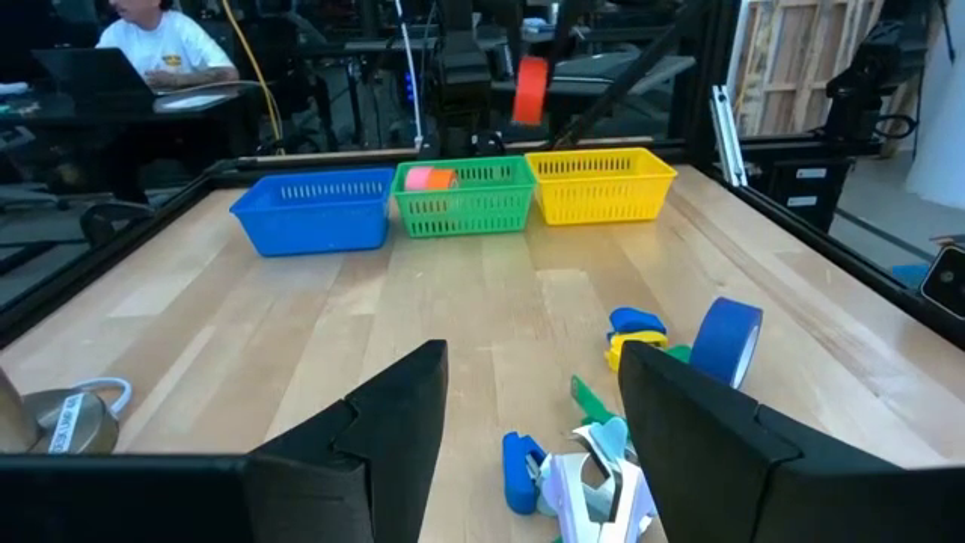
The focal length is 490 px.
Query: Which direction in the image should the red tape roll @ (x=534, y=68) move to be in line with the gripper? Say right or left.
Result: Left.
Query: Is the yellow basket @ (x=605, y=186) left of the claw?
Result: No.
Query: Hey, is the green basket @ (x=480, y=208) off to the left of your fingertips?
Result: Yes.
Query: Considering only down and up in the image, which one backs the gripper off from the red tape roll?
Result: Down.
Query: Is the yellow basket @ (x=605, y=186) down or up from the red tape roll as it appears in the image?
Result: Down.
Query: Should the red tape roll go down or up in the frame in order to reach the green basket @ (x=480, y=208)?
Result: Down.
